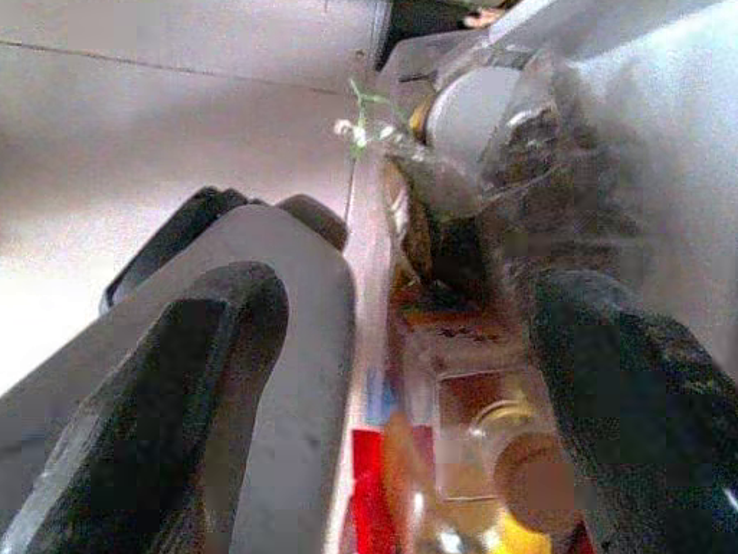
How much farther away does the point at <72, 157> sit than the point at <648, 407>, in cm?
~47.1 centimetres.
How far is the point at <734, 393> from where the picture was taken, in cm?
~6.7 centimetres.
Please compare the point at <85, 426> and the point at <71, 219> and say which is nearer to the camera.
The point at <85, 426>.
